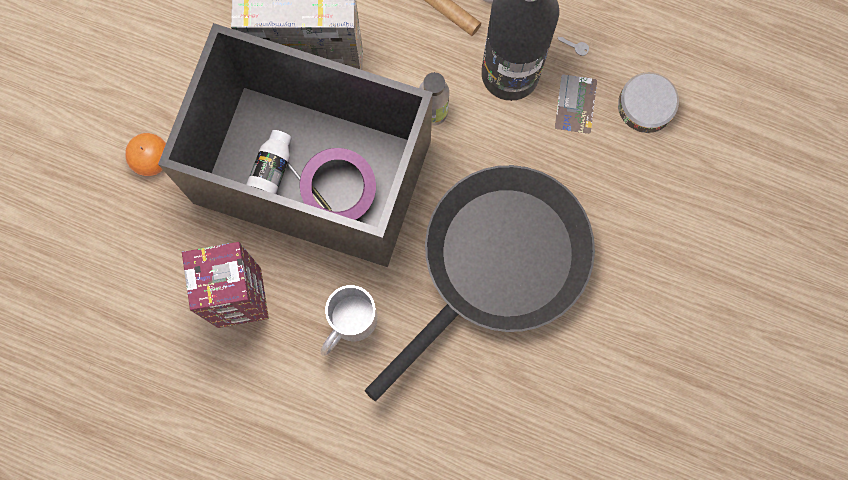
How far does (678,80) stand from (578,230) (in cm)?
28.5

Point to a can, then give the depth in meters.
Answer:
(648, 102), 1.588 meters

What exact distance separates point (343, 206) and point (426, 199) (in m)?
0.122

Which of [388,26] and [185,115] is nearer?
[185,115]

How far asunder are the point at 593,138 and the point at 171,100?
24.82 inches

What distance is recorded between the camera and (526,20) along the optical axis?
4.489ft

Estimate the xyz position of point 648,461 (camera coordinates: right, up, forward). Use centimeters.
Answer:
(31.4, -31.0, 152.2)

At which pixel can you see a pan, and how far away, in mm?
[502, 256], 1574 mm

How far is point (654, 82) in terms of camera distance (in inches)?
62.76

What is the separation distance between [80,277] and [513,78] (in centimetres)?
68.3

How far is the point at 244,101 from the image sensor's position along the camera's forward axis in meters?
1.619

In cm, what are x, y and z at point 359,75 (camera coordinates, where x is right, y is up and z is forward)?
(-8.3, 21.2, 140.0)

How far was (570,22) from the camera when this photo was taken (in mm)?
1649

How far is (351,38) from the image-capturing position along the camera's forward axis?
145.1cm

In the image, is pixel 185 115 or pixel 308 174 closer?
pixel 185 115

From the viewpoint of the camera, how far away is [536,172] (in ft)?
5.109

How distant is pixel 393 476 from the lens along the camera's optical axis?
151.7cm

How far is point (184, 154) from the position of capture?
1.437 metres

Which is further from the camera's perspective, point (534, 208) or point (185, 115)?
point (534, 208)
